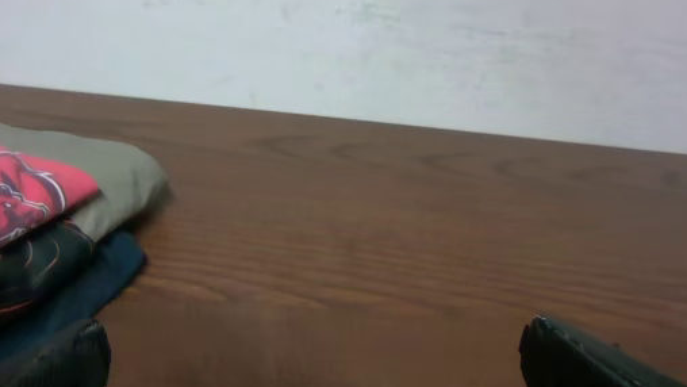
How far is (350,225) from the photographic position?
0.409 m

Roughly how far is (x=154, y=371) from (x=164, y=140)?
30.5 cm

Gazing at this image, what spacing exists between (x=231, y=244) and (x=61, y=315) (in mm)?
136

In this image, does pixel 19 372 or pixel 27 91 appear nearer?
pixel 19 372

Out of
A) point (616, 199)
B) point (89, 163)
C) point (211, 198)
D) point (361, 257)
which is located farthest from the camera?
point (616, 199)

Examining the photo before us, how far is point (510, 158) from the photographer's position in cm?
57.7

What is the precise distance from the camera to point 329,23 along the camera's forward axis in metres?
0.549

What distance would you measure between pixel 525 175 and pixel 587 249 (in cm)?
13.7

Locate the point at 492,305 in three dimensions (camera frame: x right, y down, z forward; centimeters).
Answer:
(11.5, 8.6, 34.8)

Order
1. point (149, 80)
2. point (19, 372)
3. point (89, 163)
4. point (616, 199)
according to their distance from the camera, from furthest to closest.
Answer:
point (149, 80)
point (616, 199)
point (89, 163)
point (19, 372)

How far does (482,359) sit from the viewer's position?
304 mm

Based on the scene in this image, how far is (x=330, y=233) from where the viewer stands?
0.394 metres

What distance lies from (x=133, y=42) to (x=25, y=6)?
137 mm

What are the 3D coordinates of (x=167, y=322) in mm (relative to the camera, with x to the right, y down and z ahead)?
(-118, 86, 287)

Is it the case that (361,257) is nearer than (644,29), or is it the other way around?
(361,257)

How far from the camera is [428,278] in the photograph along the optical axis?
14.31 inches

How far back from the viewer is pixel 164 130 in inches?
20.17

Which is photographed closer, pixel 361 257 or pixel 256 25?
pixel 361 257

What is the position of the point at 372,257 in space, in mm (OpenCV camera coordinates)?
(24, 54, 374)

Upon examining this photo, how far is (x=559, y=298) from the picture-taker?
0.366m

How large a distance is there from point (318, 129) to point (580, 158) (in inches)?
13.99

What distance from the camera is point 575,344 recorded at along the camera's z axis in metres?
0.081
